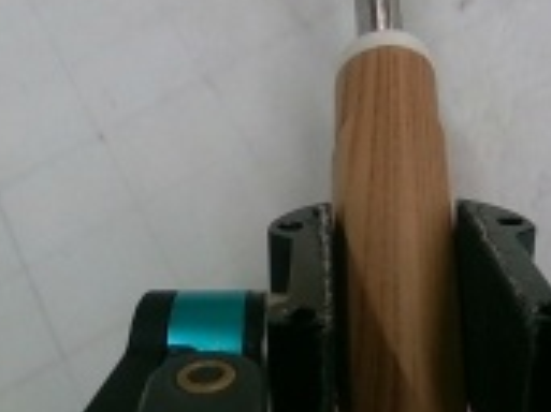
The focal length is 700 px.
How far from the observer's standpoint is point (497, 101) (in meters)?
0.134

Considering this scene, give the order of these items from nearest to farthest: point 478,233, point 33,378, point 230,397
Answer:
point 230,397
point 478,233
point 33,378

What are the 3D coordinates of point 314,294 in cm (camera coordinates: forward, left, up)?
(7.4, -0.4, -0.9)

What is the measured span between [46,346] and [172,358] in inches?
2.60

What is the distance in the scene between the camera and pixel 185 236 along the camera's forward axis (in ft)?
0.433

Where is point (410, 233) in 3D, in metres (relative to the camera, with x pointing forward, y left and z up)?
(0.085, -0.017, -0.003)

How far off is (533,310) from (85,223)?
9.3 centimetres

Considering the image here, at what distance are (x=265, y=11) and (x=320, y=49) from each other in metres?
0.016

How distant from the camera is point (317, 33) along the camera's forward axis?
0.487 feet

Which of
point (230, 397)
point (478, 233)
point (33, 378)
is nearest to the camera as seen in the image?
point (230, 397)

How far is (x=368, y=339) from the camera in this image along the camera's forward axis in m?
0.082

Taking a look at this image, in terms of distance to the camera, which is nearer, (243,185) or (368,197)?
(368,197)

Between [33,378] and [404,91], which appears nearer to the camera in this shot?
[404,91]

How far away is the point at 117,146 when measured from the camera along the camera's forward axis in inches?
5.66

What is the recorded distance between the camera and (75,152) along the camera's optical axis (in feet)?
0.474

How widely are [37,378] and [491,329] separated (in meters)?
0.083

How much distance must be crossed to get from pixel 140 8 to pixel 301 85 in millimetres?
43

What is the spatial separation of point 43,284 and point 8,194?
2.2cm

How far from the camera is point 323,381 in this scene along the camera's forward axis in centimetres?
6.9

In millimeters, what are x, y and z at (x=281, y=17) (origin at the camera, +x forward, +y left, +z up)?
(152, -2, 40)

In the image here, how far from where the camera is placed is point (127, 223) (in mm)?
135

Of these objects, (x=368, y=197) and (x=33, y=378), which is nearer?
(x=368, y=197)

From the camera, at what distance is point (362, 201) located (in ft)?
0.296
